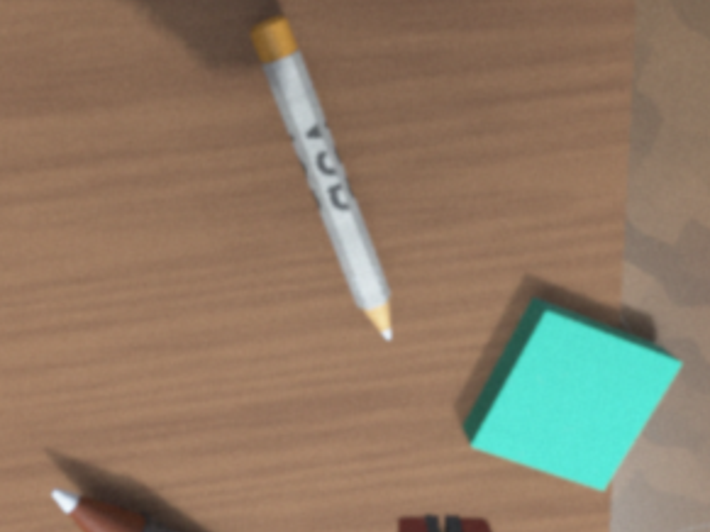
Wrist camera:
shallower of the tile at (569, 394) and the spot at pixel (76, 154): spot at pixel (76, 154)
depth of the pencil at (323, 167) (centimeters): 17
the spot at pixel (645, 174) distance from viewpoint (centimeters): 20
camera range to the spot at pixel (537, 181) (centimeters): 19
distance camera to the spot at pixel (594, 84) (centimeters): 19
